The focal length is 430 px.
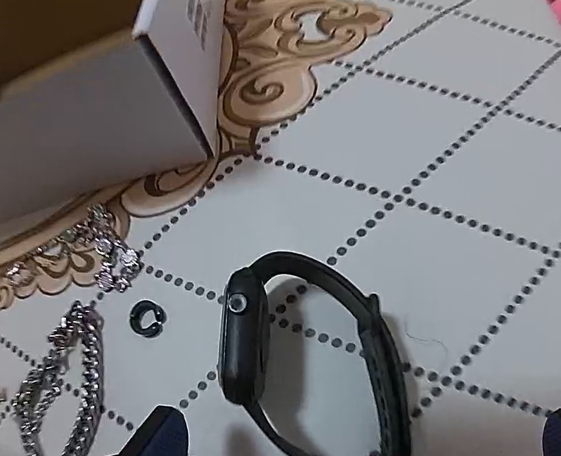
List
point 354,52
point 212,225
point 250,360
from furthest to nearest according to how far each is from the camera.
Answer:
1. point 354,52
2. point 212,225
3. point 250,360

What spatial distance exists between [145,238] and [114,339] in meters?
0.042

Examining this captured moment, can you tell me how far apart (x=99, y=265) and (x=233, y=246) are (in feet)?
0.199

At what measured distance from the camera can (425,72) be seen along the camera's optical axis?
0.584 ft

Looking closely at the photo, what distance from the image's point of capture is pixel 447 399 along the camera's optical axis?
0.125 metres

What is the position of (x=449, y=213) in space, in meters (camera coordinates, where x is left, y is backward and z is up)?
(-0.061, -0.150, 0.006)

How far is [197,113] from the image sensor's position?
0.524 feet

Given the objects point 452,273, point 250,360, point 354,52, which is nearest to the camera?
point 250,360

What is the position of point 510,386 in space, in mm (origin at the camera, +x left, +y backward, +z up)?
(-75, -122, -52)

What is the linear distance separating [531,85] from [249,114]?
0.417 feet

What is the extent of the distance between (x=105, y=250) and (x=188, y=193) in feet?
0.139

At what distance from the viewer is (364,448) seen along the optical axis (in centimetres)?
12.5

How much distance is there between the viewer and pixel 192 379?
146 millimetres

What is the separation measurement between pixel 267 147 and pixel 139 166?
5.5 centimetres

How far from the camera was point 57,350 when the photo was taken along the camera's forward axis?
16.2cm

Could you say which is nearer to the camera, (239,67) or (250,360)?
(250,360)

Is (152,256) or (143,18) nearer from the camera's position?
(143,18)

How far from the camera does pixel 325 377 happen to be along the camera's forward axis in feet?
0.448

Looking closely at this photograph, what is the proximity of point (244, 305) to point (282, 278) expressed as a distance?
36 millimetres

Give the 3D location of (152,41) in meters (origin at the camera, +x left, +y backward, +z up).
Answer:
(0.040, -0.119, 0.057)

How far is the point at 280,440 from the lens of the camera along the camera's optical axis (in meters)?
0.129

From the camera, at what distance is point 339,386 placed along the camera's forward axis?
0.442 feet

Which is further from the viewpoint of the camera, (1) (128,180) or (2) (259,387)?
(1) (128,180)
